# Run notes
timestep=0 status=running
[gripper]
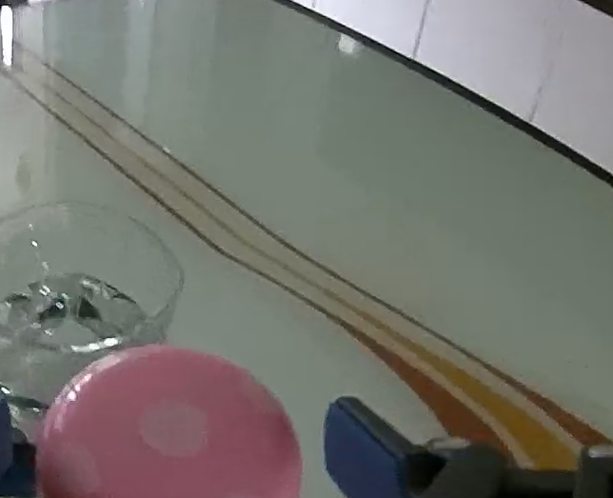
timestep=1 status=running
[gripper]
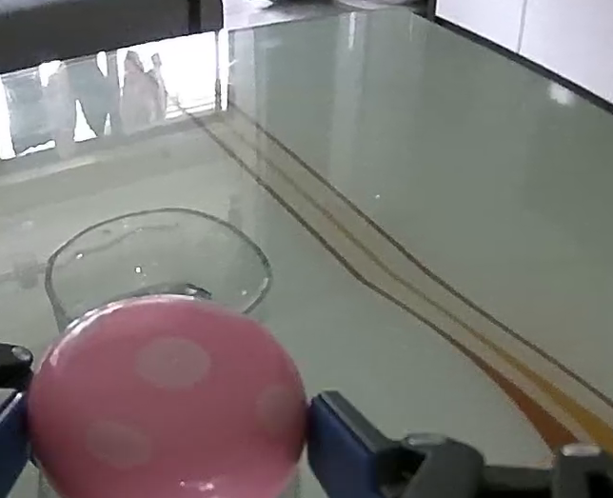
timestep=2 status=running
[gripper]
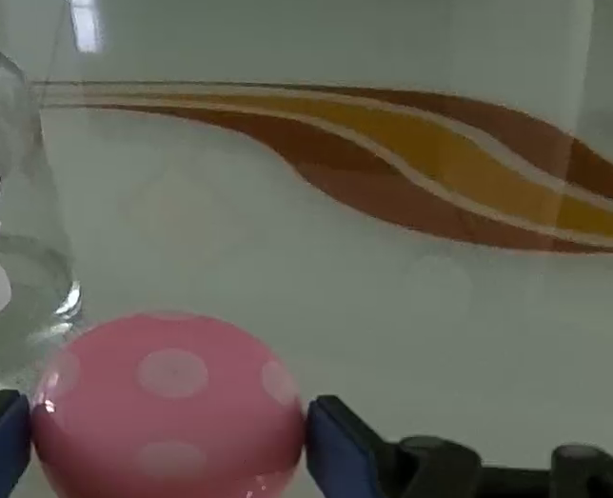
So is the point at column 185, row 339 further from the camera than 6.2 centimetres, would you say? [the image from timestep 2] yes
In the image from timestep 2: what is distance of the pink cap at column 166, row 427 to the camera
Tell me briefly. Maybe 11.2 centimetres.
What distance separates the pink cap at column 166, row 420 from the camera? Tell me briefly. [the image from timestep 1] It's roughly 11.5 centimetres from the lens.
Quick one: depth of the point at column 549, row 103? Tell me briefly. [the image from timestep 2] 39.8 centimetres from the camera.
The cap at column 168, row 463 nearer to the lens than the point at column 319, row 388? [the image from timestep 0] yes
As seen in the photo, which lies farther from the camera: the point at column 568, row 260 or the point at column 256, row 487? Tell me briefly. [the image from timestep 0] The point at column 568, row 260 sits farther back.
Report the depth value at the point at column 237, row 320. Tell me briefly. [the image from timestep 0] Somewhere near 38.2 centimetres.
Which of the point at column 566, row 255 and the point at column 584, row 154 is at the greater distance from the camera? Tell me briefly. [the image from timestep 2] The point at column 584, row 154 is farther.
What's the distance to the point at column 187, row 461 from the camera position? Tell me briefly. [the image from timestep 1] It's 11.4 centimetres away.
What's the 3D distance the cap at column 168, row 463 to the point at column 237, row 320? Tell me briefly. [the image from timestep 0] My estimate is 23.4 centimetres.
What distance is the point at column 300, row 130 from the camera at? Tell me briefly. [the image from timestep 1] Around 56.9 centimetres.
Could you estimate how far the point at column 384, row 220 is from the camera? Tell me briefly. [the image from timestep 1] Looks like 46.9 centimetres.
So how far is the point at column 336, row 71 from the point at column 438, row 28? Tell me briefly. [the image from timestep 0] The distance is about 121.6 centimetres.
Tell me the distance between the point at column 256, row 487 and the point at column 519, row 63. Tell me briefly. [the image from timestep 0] Straight line: 171.2 centimetres.
